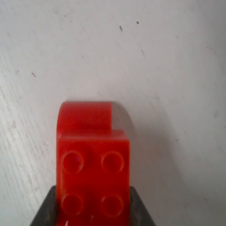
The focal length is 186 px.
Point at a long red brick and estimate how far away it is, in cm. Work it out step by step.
Pixel: (93, 165)
Edge pixels: (56, 179), (129, 179)
Size in pixels = 129 - 56 = 73 px
Actual size: about 3.1 cm
Distance from the camera = focal length * actual size / size in pixels = 186 * 3.1 / 73 = 7.9 cm
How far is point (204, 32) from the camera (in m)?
0.120
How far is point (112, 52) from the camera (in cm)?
12.3
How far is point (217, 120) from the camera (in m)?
0.118
